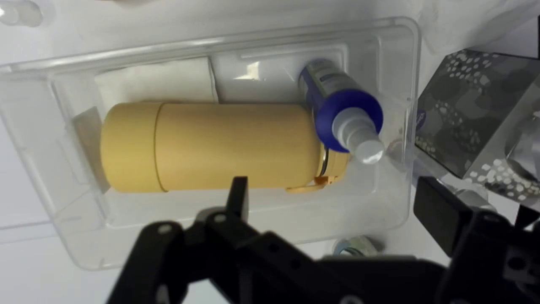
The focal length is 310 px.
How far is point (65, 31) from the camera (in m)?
0.32
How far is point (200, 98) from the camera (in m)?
0.34
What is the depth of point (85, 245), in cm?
31.7
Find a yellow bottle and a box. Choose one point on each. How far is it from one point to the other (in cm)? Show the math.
Yellow bottle: pixel (179, 146), depth ≈ 28.1 cm
Box: pixel (479, 98), depth ≈ 28.7 cm
Difference across the image ≈ 28.0 cm
Depth difference = 28.7 - 28.1 = 0.6 cm
Straight-line distance = √(difference across the image² + depth difference²) = √(28.0² + 0.6²) = 28.0 cm
